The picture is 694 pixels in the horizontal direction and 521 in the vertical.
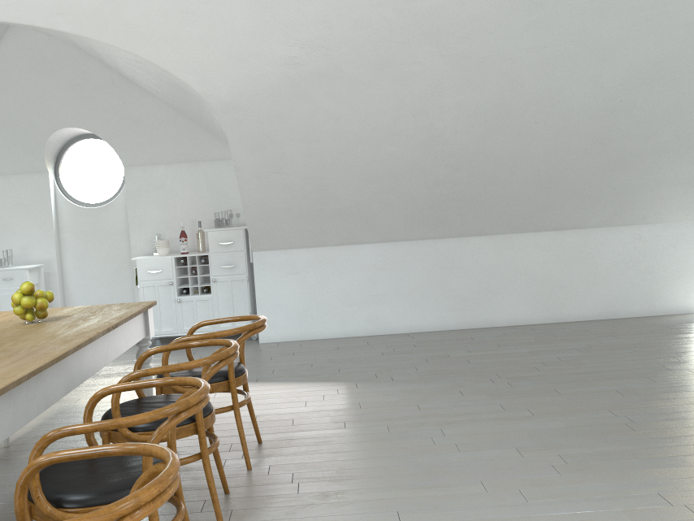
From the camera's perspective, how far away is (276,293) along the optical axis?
23.2 feet

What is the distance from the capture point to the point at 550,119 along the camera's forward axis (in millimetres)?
5769

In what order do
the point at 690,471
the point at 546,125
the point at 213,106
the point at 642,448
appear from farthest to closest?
the point at 546,125
the point at 213,106
the point at 642,448
the point at 690,471

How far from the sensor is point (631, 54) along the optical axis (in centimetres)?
525

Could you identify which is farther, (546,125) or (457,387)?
(546,125)

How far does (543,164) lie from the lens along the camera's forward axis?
20.5 feet

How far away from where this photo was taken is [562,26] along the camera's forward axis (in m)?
4.98

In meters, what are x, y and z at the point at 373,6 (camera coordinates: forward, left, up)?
(4.70, -0.17, 1.66)

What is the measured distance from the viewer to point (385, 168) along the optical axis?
6.12 m

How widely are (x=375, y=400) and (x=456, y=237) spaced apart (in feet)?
9.05

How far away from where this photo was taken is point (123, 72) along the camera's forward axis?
6319mm

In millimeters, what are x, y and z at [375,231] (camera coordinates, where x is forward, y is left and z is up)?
(6895, -267, 280)

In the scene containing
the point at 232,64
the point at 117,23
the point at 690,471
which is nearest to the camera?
the point at 690,471

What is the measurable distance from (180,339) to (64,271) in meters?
4.89

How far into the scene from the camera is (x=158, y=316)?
724 centimetres

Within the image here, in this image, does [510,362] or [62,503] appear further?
[510,362]

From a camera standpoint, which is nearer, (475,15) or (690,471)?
(690,471)

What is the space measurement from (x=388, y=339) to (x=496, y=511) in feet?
12.9

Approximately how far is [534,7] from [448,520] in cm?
344

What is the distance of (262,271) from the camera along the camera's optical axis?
23.1ft

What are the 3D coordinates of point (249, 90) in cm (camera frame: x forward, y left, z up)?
(524, 71, 124)

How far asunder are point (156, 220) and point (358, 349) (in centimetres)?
277

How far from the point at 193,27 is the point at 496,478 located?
3.36m
